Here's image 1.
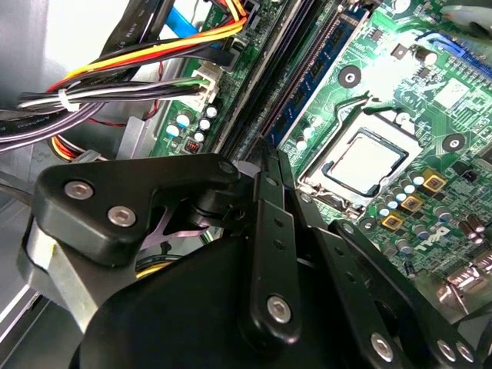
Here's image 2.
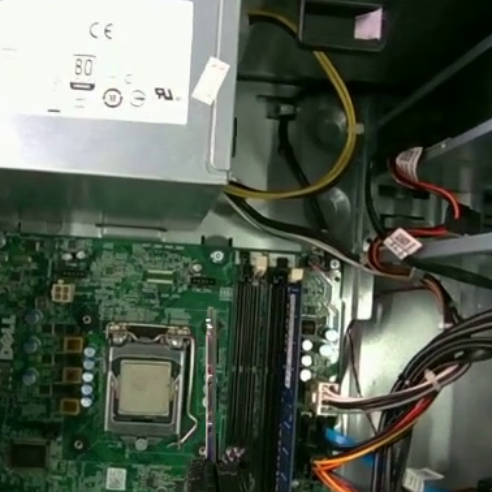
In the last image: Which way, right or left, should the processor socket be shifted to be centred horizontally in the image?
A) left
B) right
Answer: B
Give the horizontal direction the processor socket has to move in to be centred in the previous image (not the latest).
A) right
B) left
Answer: B
